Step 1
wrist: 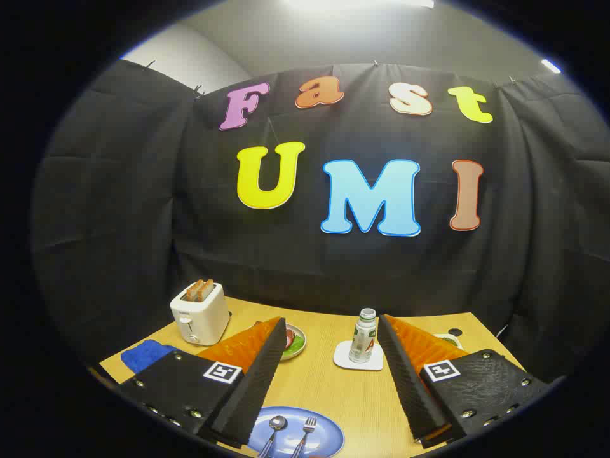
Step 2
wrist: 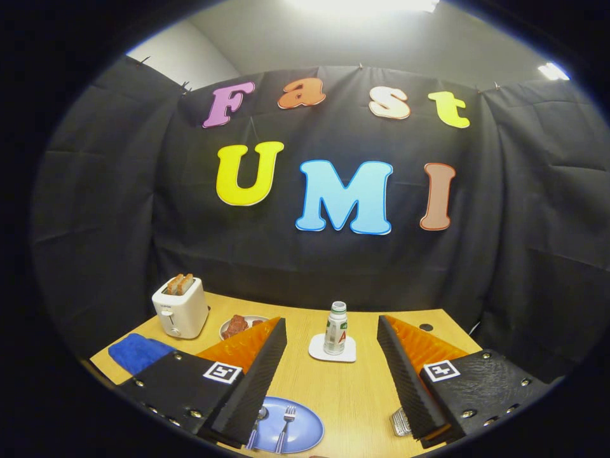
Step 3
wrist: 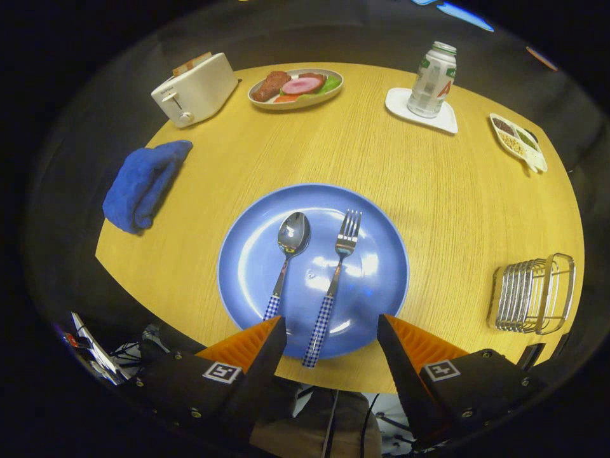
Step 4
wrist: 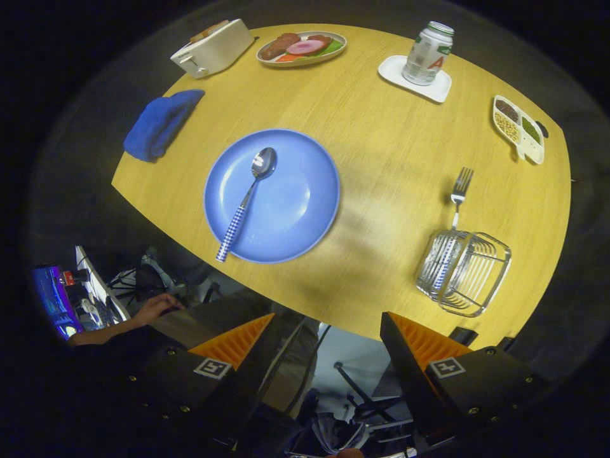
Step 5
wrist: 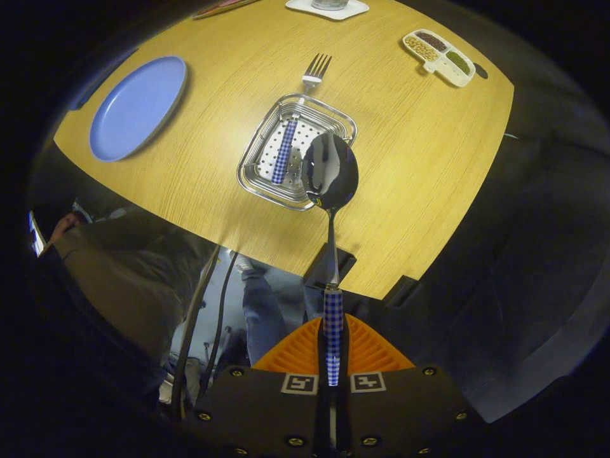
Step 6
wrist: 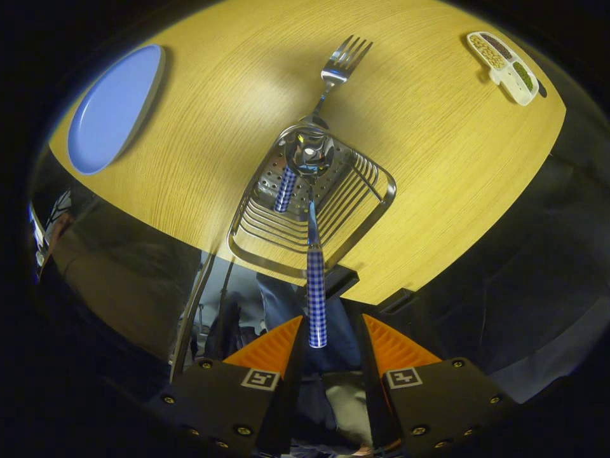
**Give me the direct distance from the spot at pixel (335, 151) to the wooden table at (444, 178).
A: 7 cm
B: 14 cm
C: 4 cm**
B: 14 cm

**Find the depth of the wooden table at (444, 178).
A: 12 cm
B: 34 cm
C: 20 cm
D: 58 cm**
C: 20 cm

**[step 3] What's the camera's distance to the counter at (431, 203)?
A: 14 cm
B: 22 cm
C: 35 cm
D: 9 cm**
B: 22 cm

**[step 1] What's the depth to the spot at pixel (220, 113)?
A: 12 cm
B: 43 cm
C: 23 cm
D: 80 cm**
D: 80 cm

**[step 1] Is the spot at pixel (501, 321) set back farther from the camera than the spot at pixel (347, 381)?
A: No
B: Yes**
B: Yes

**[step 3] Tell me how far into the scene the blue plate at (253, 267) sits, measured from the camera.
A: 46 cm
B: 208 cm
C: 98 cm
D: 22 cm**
D: 22 cm

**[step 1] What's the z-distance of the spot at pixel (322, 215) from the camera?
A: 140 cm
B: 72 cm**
B: 72 cm

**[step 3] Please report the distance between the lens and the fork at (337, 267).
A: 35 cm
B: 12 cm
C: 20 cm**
C: 20 cm

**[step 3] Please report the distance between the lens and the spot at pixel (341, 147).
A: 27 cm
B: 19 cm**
A: 27 cm

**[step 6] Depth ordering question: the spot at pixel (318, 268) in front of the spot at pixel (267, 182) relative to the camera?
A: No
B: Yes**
B: Yes

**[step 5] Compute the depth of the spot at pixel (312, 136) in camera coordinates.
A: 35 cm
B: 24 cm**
B: 24 cm

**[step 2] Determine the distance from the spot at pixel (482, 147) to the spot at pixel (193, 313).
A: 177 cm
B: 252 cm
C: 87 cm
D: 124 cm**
D: 124 cm

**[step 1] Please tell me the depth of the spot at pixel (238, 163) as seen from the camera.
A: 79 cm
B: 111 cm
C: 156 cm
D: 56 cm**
A: 79 cm

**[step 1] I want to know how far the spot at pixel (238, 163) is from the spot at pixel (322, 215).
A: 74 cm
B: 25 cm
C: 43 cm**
C: 43 cm

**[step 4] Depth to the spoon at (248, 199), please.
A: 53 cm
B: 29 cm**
B: 29 cm

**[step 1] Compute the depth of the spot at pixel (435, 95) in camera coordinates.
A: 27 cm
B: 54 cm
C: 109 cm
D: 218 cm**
B: 54 cm

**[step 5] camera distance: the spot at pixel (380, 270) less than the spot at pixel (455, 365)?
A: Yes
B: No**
A: Yes

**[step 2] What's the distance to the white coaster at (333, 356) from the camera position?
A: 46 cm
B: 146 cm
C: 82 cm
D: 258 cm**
A: 46 cm

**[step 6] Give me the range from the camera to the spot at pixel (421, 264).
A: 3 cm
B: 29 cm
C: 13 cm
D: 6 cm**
B: 29 cm

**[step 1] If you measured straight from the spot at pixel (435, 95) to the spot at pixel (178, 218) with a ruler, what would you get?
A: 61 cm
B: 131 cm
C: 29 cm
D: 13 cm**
B: 131 cm

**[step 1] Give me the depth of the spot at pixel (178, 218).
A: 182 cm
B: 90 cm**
B: 90 cm

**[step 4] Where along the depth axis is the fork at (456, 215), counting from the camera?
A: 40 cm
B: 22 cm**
B: 22 cm

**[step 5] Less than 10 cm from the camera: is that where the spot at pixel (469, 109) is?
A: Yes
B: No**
B: No

